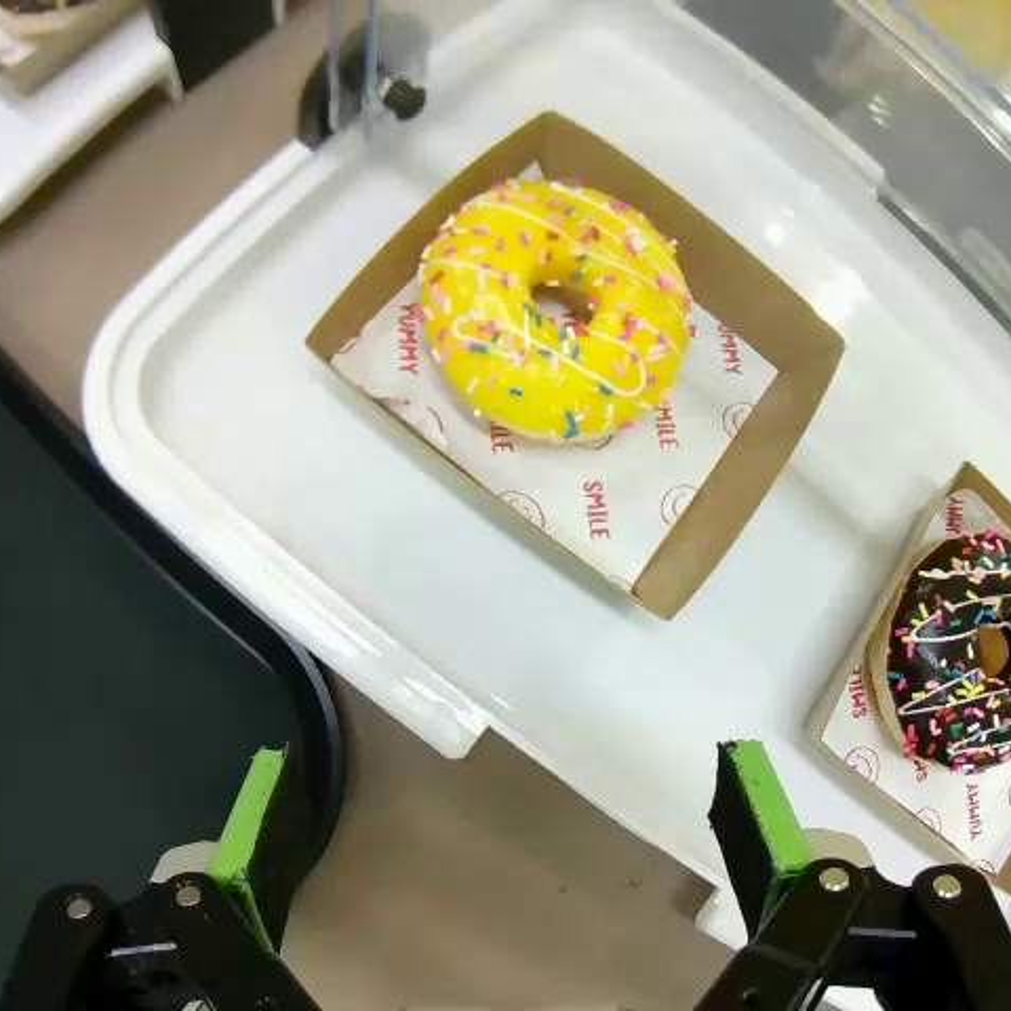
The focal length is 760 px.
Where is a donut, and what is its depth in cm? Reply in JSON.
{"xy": [554, 380], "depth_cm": 23.2}
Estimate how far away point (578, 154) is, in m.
0.265
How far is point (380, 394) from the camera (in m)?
0.244
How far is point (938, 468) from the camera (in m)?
0.299
